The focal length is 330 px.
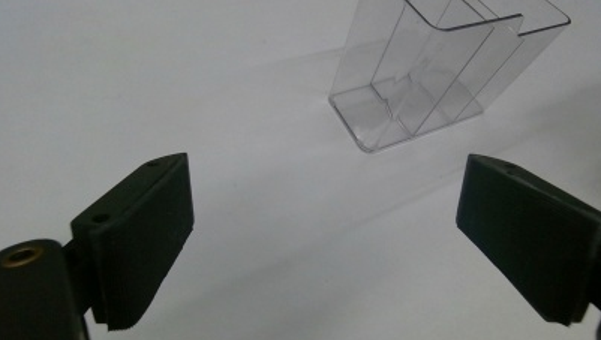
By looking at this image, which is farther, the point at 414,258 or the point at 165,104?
the point at 165,104

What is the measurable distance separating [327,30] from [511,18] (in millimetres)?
168

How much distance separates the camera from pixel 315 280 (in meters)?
0.18

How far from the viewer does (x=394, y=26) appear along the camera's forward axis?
16.8 cm

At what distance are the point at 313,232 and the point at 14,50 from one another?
24.6 centimetres

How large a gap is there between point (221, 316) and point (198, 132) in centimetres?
11.7

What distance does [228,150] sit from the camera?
215 millimetres

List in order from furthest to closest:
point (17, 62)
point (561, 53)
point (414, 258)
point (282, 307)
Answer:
point (561, 53) → point (17, 62) → point (414, 258) → point (282, 307)

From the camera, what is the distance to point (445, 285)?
0.19 m

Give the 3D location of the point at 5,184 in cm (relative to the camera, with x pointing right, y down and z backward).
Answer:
(-16.4, 0.8, -18.1)

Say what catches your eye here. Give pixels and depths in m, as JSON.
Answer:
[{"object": "holder", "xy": [436, 71], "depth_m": 0.176}]

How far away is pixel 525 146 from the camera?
0.26 metres

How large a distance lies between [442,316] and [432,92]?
0.13m

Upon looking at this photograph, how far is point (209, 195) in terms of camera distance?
196 millimetres

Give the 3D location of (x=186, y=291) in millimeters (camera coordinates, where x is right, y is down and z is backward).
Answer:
(-58, 62, -167)

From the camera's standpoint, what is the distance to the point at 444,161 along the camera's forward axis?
240mm

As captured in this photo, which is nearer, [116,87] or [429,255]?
[429,255]

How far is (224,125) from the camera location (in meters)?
0.23
